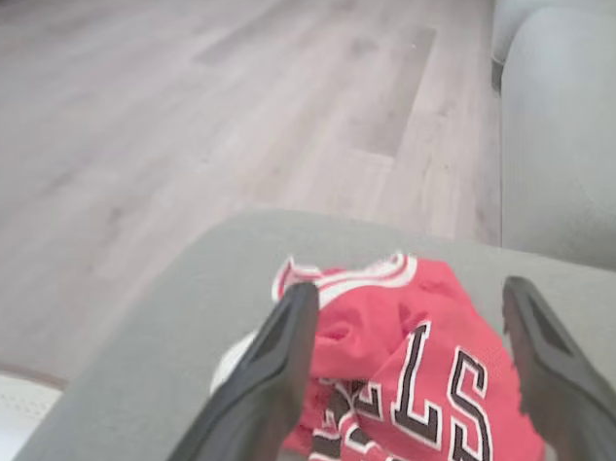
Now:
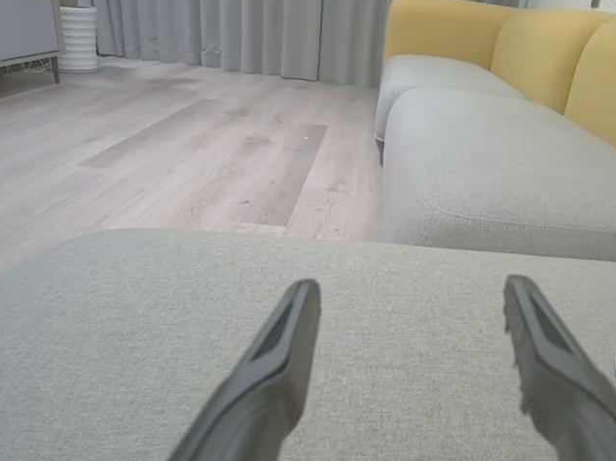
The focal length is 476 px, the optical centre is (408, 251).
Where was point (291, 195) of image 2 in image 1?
[400, 117]
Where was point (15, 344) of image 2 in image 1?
hidden
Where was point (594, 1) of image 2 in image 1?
out of view
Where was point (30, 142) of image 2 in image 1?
[143, 28]
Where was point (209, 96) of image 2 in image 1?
out of view
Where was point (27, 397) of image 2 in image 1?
out of view
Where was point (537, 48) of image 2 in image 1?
out of view
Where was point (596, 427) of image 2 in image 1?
on the gripper
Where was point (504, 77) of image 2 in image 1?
out of view
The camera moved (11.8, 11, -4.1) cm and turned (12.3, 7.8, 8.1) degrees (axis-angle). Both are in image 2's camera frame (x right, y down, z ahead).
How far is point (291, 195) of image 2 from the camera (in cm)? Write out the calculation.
Same point in image 1: (400, 117)
Lens distortion: small
Corrected for the turn = (400, 117) rotated by (-12.3, -7.8, -8.1) degrees = (325, 228)
Parallax in x = 325 − 291 = 34 px
Pixels from centre = 325 − 408 = -83 px
Depth = (focal length × move right − pixels from centre × move ahead) / parallax = (476 × 11.8 − (-83) × (-4.1)) / 34 = (5616.8 − 340.3) / 34 = 5276.5 / 34 = 155.2 cm
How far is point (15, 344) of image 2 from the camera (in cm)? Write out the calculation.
Same point in image 1: hidden, so can't triangulate
Depth ≈ 30.2 cm
